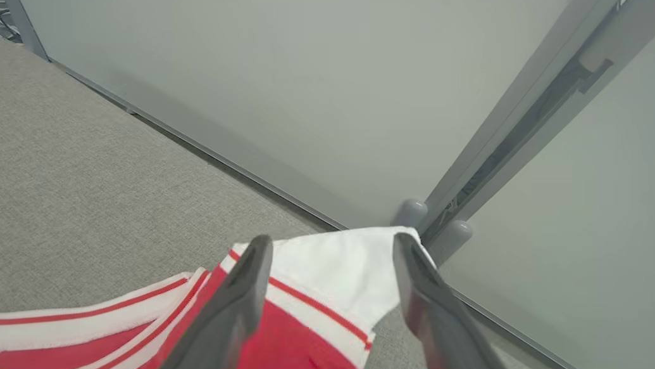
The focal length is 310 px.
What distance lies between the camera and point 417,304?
0.08 metres

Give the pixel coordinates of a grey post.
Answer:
[531,88]

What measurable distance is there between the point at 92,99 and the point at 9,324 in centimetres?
23.9

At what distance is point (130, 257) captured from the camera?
0.21 metres

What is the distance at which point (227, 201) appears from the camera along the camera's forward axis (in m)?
0.28

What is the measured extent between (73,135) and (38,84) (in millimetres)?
99

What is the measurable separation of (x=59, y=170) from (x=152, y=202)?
0.08 metres

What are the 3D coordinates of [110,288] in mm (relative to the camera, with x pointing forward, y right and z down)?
(196, -142, 68)

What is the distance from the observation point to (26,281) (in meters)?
0.19

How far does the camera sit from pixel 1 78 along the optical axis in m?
0.32

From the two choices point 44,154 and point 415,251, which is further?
point 44,154

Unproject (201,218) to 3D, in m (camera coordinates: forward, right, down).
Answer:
(0.255, -0.104, 0.028)

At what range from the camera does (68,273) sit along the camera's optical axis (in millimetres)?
196

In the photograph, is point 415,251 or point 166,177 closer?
point 415,251

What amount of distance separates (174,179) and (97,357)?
151 mm

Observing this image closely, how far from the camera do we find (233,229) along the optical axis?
255 millimetres

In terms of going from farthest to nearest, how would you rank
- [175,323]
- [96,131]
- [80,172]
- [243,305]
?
1. [96,131]
2. [80,172]
3. [175,323]
4. [243,305]

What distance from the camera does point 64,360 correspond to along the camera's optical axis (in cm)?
16.3
